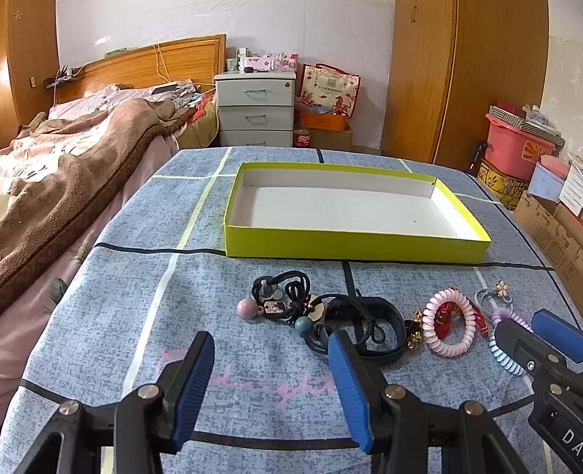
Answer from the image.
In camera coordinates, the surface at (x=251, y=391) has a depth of 0.151 meters.
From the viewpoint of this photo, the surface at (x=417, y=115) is 1.177 meters away.
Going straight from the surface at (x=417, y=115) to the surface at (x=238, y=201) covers 1.230 meters.
